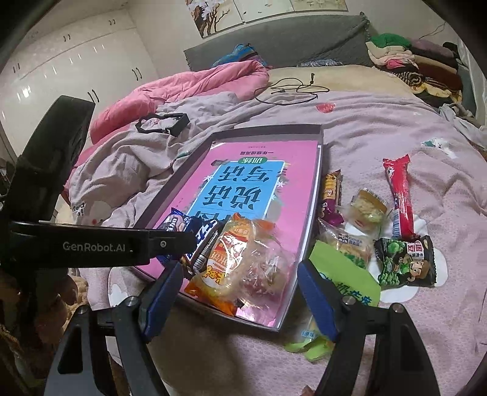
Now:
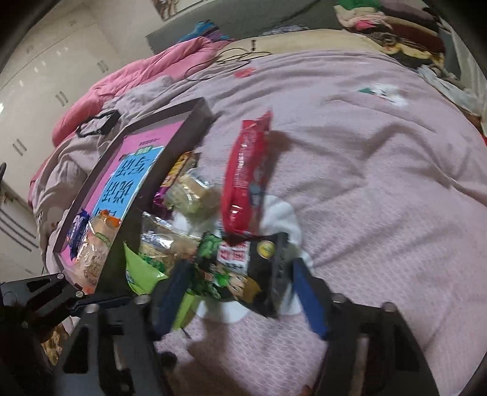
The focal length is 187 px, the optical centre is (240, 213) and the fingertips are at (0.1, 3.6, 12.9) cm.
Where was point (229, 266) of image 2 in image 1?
[413, 256]
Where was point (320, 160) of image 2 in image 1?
[429, 194]
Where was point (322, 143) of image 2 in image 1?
[428, 184]
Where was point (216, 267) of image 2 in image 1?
[402, 259]
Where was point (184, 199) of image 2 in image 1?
[371, 211]
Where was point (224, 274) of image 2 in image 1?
[406, 264]
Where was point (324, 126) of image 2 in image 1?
[427, 173]
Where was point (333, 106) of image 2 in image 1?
[421, 157]
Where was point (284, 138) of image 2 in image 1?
[409, 177]
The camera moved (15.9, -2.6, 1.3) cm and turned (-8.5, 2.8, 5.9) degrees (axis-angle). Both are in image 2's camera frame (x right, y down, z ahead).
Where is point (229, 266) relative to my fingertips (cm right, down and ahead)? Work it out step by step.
Same point in image 1: (413, 256)
Lens distortion: too large to triangulate
Depth ≈ 10.8 cm
Right of the camera ≈ -0.7 cm
Down from the camera ≈ 3.2 cm
From the fingertips = (right, down, depth) − fingertips = (-0.7, 3.2, 10.8) − (0.1, 3.6, 12.9) = (-0.8, -0.4, -2.1) cm
Between the fingers? yes
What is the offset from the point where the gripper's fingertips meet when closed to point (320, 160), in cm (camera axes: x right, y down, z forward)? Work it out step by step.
Same point in image 1: (429, 194)
Lens distortion: too large to triangulate
Depth ≈ 13.3 cm
Right of the camera ≈ 6.2 cm
Down from the camera ≈ -4.1 cm
From the fingertips = (right, down, depth) − fingertips = (6.2, -4.1, 13.3) − (0.1, 3.6, 12.9) = (6.1, -7.7, 0.4) cm
Between the fingers? no
